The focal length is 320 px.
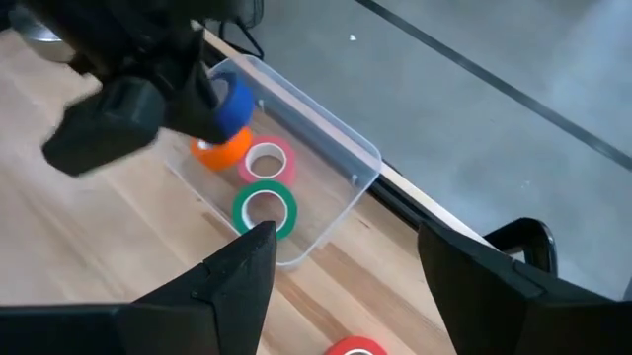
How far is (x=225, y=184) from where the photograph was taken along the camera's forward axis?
35.2 cm

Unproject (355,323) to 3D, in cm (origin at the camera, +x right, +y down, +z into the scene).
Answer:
(3.1, 13.8, 29.9)

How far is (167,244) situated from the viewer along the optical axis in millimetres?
321

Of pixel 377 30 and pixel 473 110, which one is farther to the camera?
pixel 377 30

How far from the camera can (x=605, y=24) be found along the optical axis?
1.904 m

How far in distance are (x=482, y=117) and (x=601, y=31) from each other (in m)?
1.128

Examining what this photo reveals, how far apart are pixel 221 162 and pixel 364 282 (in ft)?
0.618

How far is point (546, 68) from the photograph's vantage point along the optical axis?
5.587ft

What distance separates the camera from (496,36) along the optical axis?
70.11 inches

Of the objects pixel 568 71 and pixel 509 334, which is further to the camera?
pixel 568 71

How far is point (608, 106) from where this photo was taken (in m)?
1.622

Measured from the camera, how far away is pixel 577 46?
180.3 cm

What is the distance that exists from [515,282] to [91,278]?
0.360 metres

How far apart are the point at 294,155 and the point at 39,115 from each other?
0.314 m

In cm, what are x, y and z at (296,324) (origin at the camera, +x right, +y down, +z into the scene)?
(-2.4, 13.7, 29.6)

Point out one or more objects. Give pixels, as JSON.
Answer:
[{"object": "clear bin", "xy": [342, 147]}]

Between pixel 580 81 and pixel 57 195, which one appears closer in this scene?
pixel 57 195

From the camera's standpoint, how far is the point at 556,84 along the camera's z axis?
1657mm
